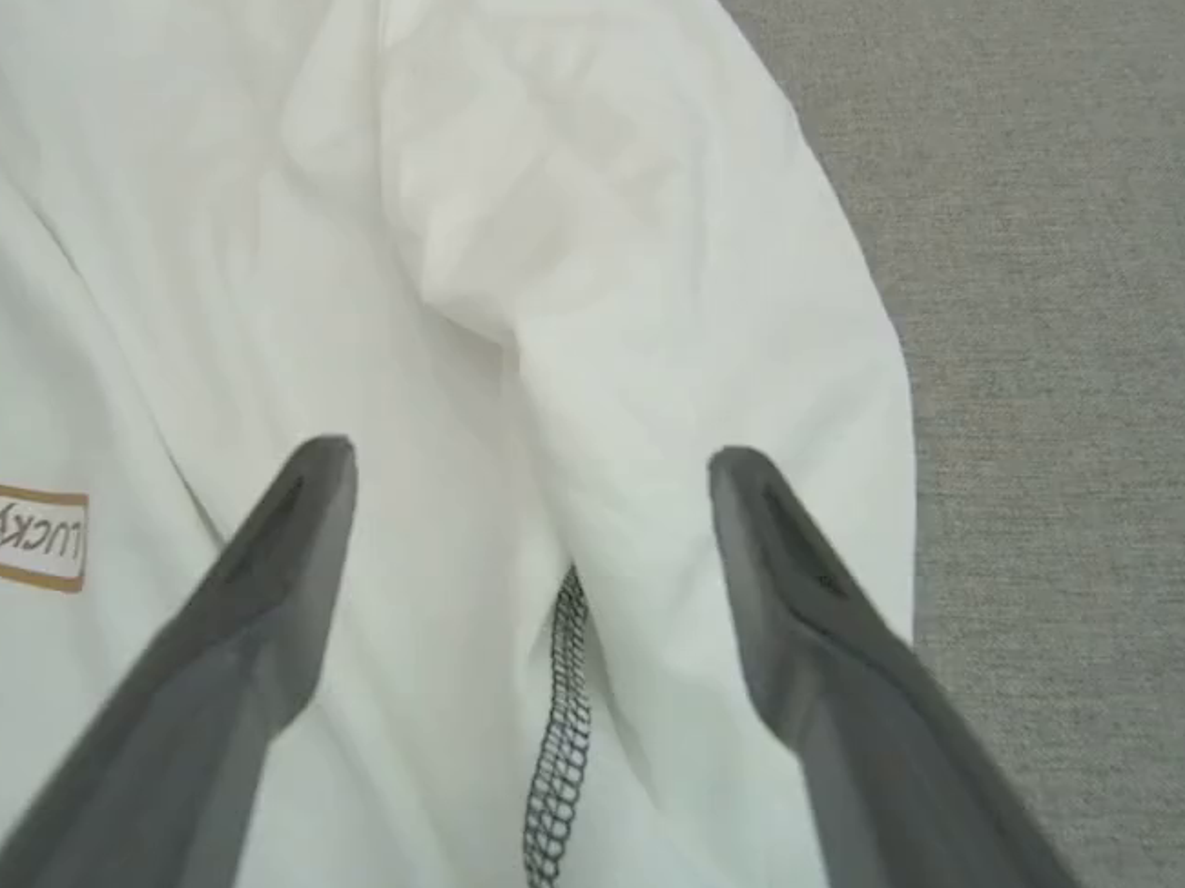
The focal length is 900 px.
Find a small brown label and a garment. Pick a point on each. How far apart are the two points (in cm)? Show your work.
Small brown label: pixel (15, 538), depth ≈ 20.7 cm
Garment: pixel (389, 197), depth ≈ 21.7 cm
Offset in the image plane ≈ 11.8 cm
Depth offset = 21.7 − 20.7 = 1.0 cm
Straight-line distance = √(offset in the image plane² + depth offset²) = √(11.8² + 1.0²) = 11.8 cm
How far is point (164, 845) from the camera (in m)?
0.06
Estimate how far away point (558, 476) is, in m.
0.16
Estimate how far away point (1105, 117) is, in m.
0.23
